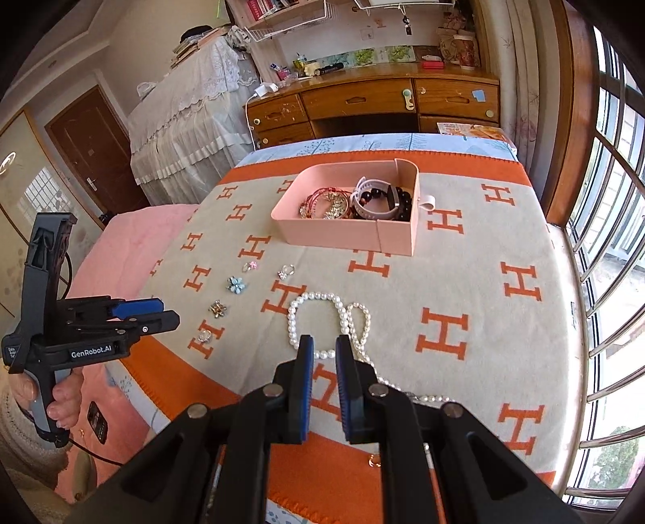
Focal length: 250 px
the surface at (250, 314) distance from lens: 28.0 centimetres
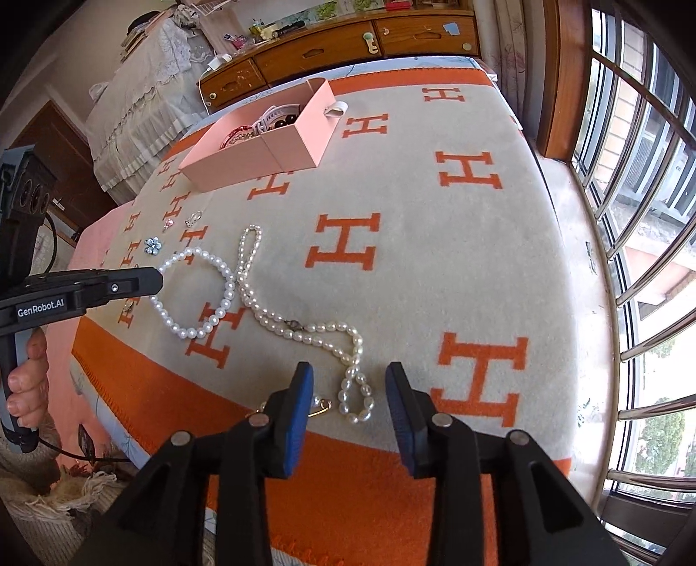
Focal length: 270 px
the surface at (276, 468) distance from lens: 6.5 centimetres
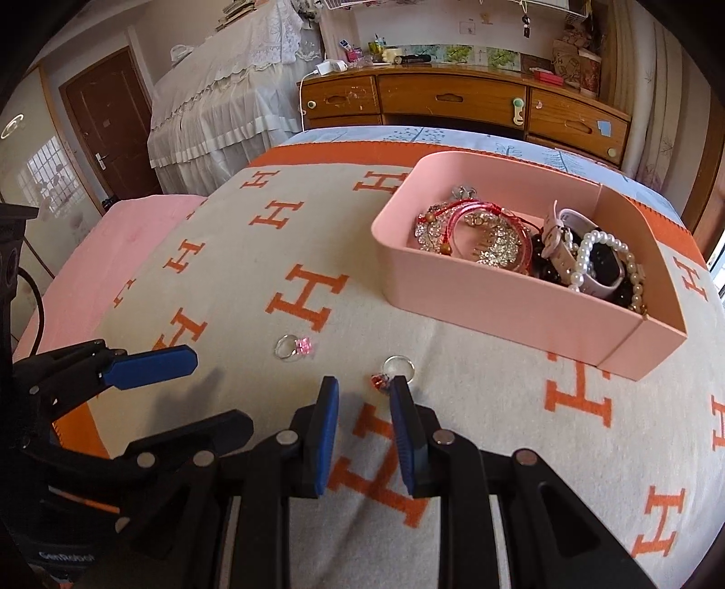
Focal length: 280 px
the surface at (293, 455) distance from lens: 7.3 centimetres
